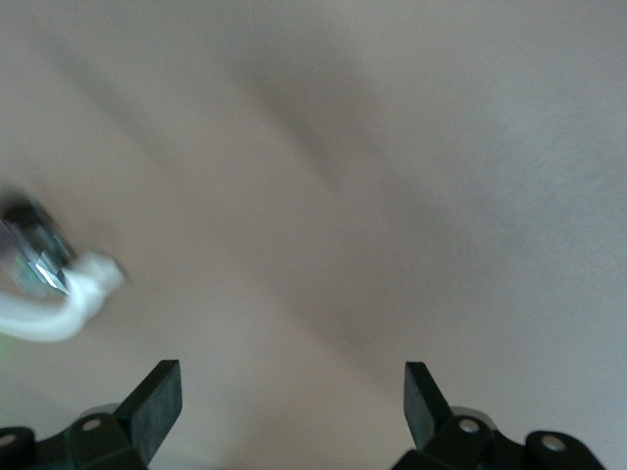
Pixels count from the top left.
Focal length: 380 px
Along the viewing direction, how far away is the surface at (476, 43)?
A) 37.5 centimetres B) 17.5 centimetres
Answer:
B
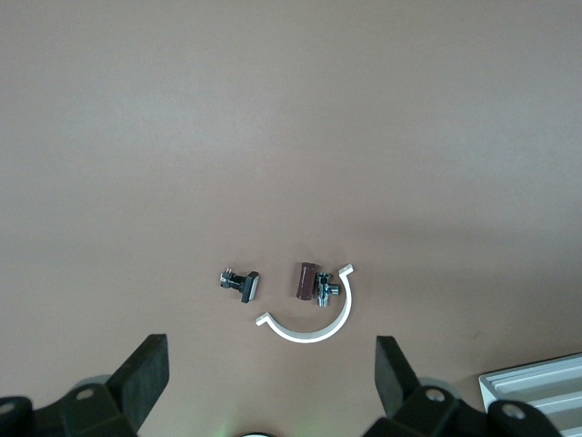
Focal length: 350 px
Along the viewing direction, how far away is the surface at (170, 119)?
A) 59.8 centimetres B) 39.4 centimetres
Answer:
A
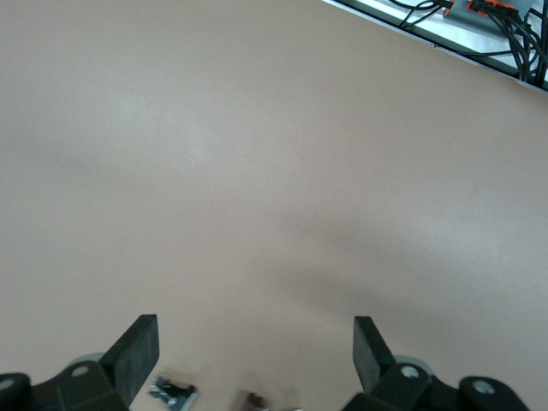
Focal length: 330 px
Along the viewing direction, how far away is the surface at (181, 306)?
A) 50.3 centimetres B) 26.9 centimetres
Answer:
A
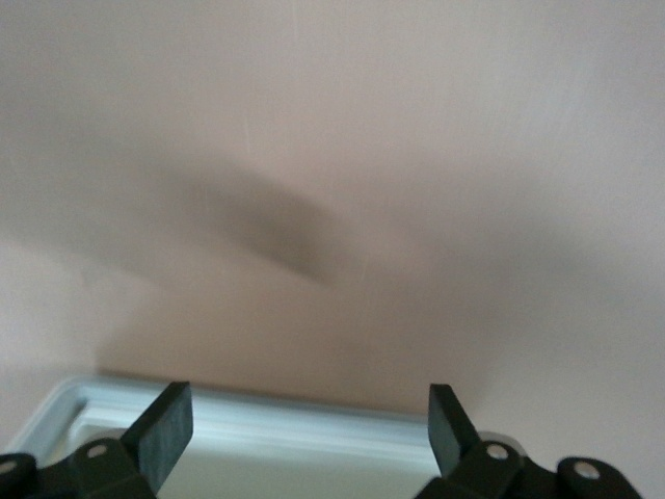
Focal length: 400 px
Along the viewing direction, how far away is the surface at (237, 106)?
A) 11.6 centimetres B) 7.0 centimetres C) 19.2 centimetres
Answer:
C
